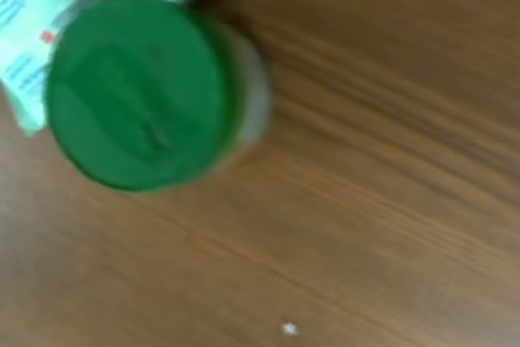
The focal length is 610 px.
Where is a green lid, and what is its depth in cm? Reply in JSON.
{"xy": [143, 93], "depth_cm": 20.3}
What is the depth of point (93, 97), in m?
0.207
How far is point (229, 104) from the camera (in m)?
0.201
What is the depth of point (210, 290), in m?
0.302
